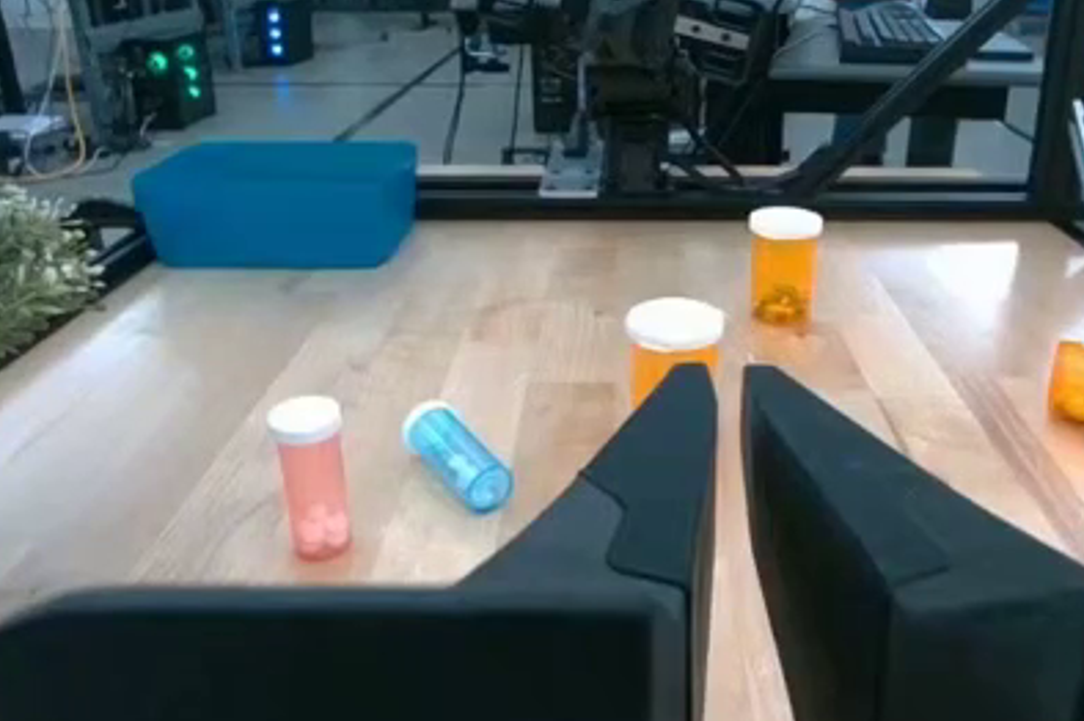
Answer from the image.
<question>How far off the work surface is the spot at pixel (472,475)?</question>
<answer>1.6 cm</answer>
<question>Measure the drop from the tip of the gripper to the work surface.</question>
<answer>18.0 cm</answer>
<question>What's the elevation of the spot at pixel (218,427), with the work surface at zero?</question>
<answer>0.0 cm</answer>
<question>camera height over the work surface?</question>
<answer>23.6 cm</answer>
